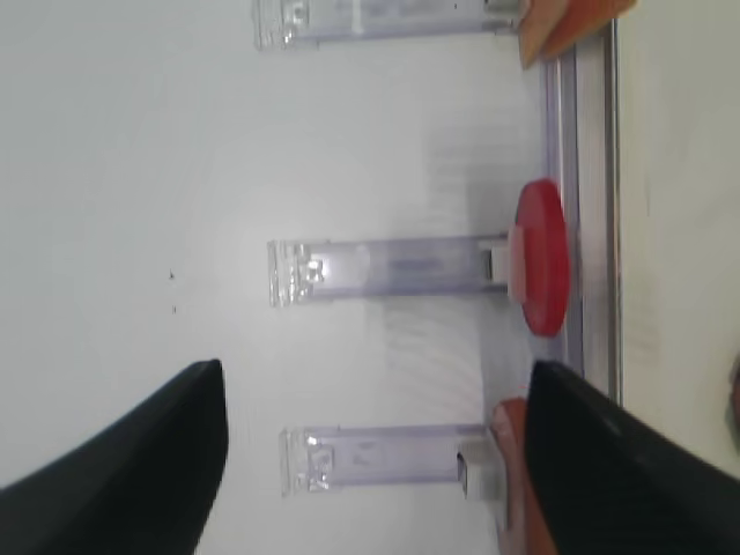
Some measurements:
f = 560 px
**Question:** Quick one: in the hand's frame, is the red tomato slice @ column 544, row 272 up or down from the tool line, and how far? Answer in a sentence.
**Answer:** For the arm to point straight at the red tomato slice @ column 544, row 272, its up/down shift in gripper coordinates is 3.7 cm down.

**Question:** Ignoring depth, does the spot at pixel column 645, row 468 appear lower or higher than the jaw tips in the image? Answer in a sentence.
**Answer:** The spot at pixel column 645, row 468 is lower in the image.

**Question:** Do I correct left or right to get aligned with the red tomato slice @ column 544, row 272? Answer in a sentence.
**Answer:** From the hand's current position, the red tomato slice @ column 544, row 272 is to the right.

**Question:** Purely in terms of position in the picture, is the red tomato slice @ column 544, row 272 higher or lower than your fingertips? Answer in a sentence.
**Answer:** The red tomato slice @ column 544, row 272 is higher in the picture.

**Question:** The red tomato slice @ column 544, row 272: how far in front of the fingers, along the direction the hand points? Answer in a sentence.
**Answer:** Counting only the direction the gripper points, the red tomato slice @ column 544, row 272 is ahead of the jaw tips by 14.5 cm.

